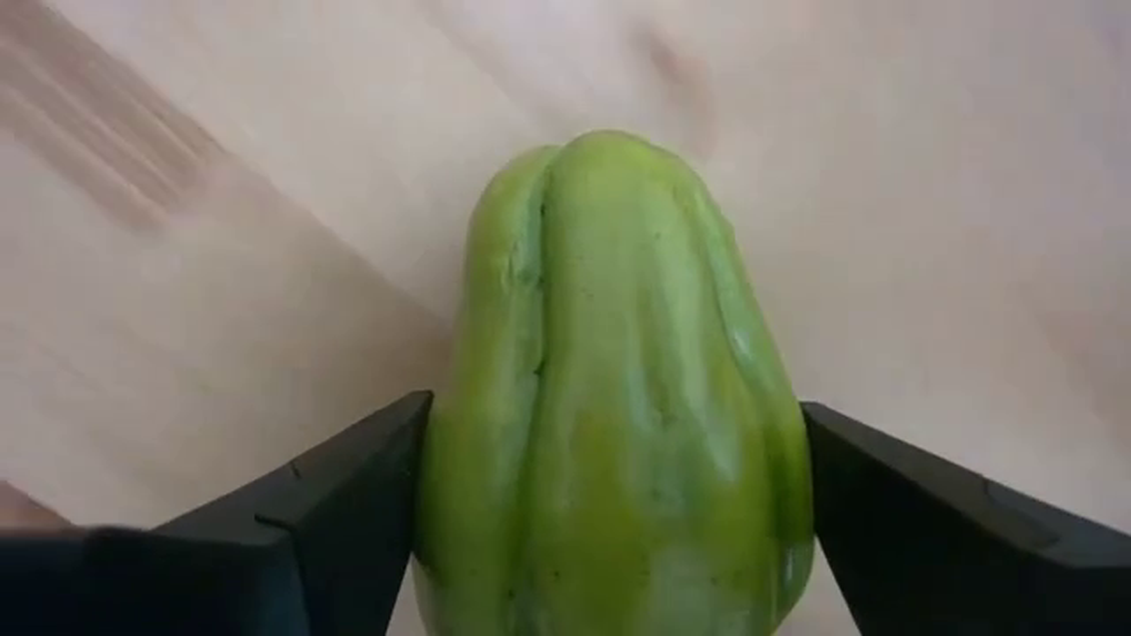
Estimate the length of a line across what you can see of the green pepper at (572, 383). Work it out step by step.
Physical span ≈ 5.4 cm
Opposite edges: (449, 383), (789, 383)
Span in pixels = 789 − 449 = 340 px
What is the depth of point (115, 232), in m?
0.121
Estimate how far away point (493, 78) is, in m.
0.118
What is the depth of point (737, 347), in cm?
9.1
